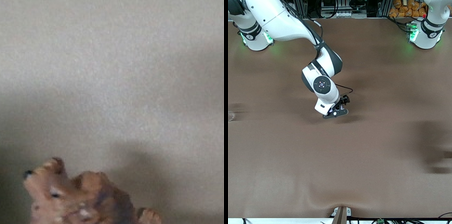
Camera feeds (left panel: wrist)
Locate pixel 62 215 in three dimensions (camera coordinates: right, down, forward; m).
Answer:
(-0.015, 0.032, 0.130)

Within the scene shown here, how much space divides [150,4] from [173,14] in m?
0.011

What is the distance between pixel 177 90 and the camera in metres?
0.191

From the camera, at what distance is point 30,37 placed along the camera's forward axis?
0.685ft

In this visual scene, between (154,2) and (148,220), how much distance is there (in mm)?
100

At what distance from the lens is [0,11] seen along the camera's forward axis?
8.37 inches

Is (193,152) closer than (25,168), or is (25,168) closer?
(193,152)

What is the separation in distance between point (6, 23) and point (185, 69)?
0.298 feet

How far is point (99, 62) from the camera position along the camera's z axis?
200mm

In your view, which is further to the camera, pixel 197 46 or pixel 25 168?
pixel 25 168

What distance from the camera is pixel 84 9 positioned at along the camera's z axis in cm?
20.1

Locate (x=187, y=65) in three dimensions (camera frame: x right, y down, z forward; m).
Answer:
(0.034, -0.021, 0.189)

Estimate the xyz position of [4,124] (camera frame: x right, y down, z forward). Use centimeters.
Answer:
(-5.4, 0.6, 21.6)

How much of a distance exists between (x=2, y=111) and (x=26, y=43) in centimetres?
3.6

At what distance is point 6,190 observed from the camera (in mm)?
218

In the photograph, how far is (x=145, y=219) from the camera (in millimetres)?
193

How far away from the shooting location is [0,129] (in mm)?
216

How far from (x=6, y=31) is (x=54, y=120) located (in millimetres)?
50

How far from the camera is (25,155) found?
214 mm

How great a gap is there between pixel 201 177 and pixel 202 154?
1.1 centimetres
